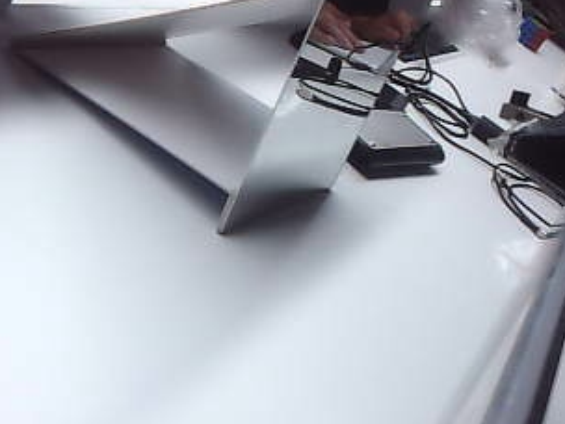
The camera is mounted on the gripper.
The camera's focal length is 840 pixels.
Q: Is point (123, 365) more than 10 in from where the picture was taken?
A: yes
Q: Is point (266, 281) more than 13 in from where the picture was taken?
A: yes
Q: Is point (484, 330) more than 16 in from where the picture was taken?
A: yes
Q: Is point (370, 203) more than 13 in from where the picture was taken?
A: yes
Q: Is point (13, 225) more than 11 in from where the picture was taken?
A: yes
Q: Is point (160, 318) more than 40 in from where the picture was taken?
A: no
